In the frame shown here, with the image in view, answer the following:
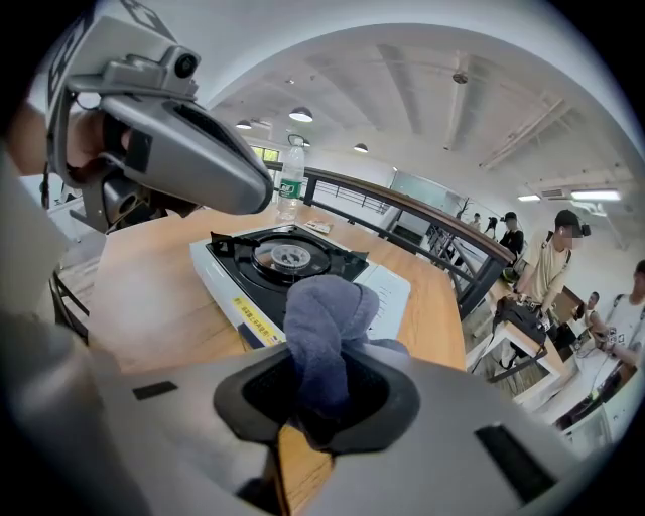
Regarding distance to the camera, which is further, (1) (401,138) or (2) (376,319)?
(1) (401,138)

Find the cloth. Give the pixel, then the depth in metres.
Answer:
[325, 324], 0.087 metres

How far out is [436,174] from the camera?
13.966ft

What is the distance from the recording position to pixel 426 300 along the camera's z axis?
38.2 cm

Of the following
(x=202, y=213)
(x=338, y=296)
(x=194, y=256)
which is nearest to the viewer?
(x=338, y=296)

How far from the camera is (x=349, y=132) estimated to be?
188.54 inches

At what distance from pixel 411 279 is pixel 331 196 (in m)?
6.474

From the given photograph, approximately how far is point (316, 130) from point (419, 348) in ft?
24.608

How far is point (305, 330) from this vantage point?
0.084 meters

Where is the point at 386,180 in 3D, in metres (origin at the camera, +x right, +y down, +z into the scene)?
(2.577, -3.308, 5.391)

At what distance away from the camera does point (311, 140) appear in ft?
17.861

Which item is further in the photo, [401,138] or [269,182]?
[401,138]

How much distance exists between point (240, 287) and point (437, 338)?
15.54 inches

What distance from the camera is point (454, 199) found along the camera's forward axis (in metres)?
4.419

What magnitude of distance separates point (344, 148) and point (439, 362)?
698.7 centimetres

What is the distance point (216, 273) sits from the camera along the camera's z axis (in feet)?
0.581

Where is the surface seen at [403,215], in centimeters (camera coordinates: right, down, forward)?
(331.1, -196.3, 559.9)

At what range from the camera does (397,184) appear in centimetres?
542.8
